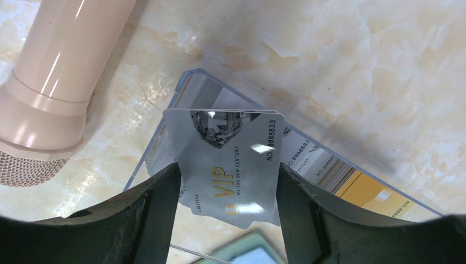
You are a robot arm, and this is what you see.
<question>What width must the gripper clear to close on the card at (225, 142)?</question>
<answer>5.4 cm</answer>
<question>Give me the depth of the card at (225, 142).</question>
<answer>11.9 cm</answer>
